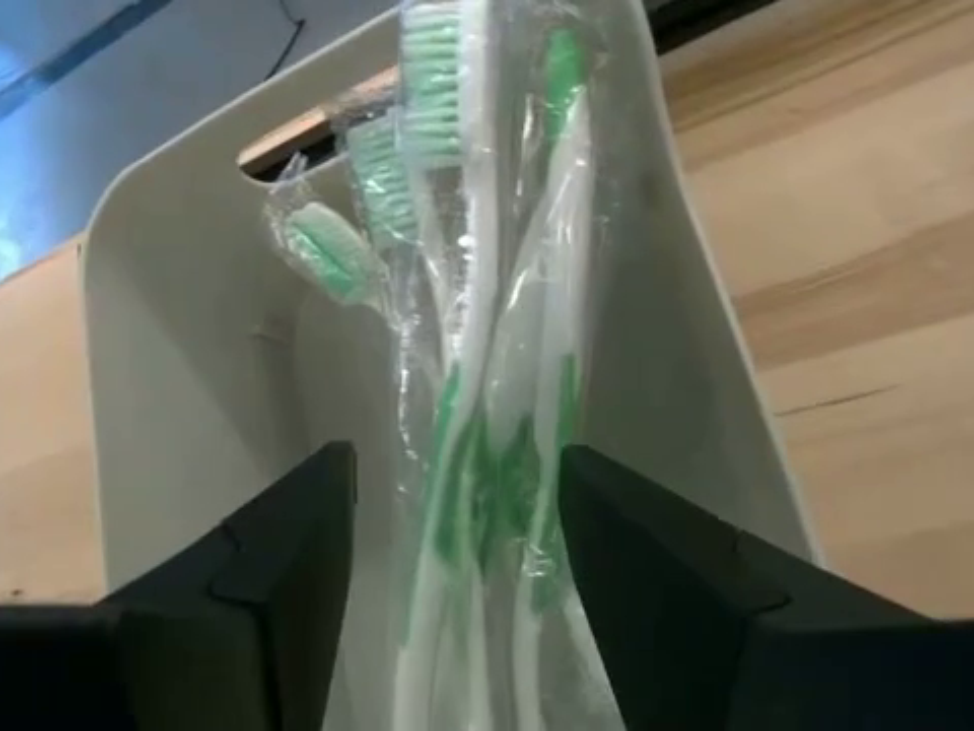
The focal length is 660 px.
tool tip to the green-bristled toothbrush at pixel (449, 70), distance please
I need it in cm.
7.7 cm

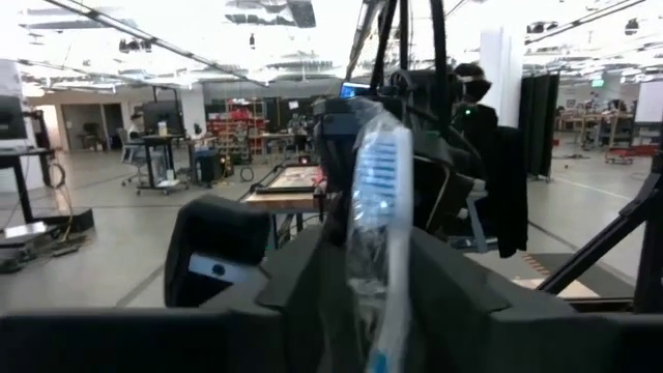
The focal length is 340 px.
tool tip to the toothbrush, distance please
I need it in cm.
2.7 cm

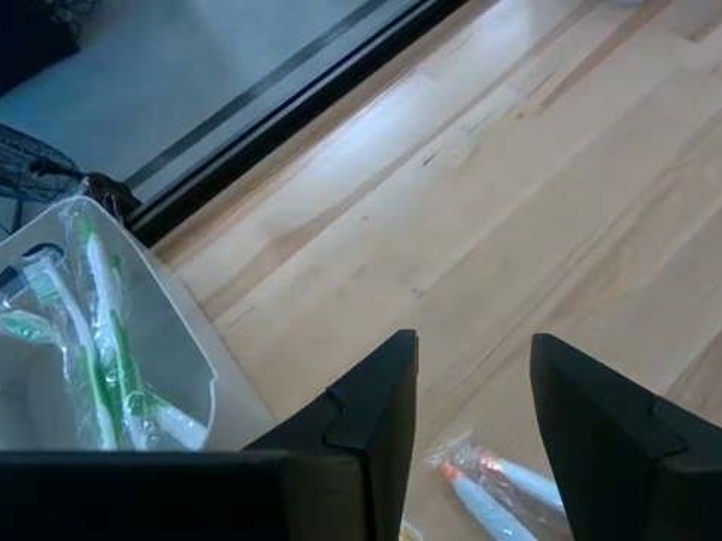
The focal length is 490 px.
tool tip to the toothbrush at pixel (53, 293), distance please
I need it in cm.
27.9 cm

